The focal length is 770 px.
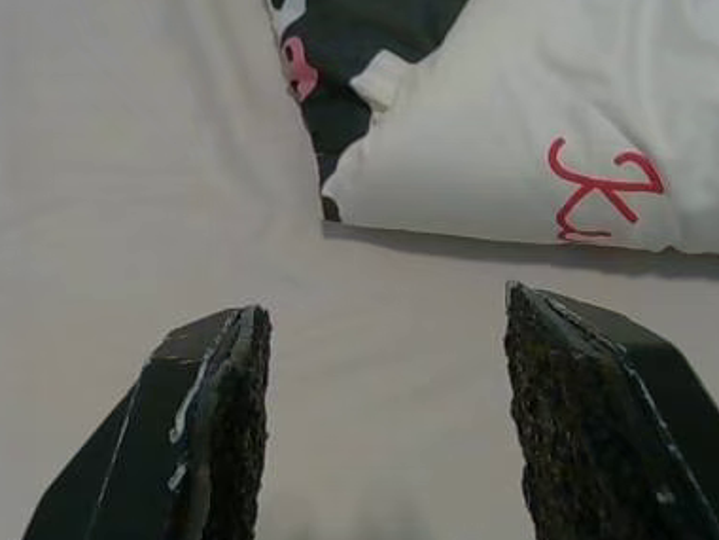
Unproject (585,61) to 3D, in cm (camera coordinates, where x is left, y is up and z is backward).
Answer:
(-9.3, 8.7, -32.4)

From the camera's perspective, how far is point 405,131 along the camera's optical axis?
0.345m

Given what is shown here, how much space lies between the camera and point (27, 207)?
424mm

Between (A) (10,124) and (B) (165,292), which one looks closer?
(B) (165,292)

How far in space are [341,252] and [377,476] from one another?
0.112 meters

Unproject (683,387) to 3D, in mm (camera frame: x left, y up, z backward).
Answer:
(-30, -11, -74)

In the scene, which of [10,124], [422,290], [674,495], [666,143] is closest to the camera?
[674,495]

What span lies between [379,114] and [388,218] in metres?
0.059

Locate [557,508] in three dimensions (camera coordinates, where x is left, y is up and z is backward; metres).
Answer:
(-0.022, -0.027, -0.090)

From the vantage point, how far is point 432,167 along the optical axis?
342mm

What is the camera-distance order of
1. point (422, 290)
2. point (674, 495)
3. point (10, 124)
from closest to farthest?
point (674, 495), point (422, 290), point (10, 124)

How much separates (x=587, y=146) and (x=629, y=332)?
251mm

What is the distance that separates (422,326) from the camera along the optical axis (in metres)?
0.366

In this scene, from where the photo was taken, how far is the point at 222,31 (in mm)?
475

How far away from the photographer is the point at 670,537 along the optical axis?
2.55 inches

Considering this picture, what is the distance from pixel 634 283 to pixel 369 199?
12.7cm

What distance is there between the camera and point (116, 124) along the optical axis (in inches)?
17.65

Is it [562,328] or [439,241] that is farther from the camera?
[439,241]

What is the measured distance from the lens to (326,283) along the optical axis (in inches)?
15.07

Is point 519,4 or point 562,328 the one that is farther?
point 519,4

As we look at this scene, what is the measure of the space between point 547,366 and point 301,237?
309 mm

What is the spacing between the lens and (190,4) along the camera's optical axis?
0.490 m

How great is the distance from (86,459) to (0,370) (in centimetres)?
34.6
